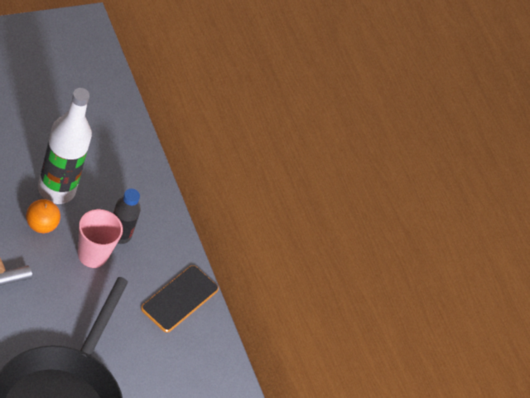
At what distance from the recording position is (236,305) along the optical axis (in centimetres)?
456.0

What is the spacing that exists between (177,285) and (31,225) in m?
0.30

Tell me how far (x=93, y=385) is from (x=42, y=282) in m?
0.24

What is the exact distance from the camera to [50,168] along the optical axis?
134.68 inches

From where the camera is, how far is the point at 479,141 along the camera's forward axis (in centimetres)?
507.9

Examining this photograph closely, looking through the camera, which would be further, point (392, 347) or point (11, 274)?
point (392, 347)

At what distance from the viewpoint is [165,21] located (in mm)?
5049

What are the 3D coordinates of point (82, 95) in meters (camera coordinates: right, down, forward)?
(-0.335, -0.189, 3.282)

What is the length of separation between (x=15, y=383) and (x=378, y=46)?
2.24 m

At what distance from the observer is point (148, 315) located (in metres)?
3.40

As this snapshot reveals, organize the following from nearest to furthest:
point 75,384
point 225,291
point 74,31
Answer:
point 75,384
point 74,31
point 225,291

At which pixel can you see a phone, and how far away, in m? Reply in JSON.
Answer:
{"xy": [180, 298], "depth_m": 3.433}

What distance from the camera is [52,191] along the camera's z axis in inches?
136.54

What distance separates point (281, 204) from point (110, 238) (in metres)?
1.39

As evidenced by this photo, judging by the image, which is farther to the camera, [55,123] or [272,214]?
[272,214]

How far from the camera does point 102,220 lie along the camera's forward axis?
3.42m

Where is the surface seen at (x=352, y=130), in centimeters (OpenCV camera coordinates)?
(24.3, -19.0, 498.7)

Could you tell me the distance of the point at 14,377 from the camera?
3.24 metres
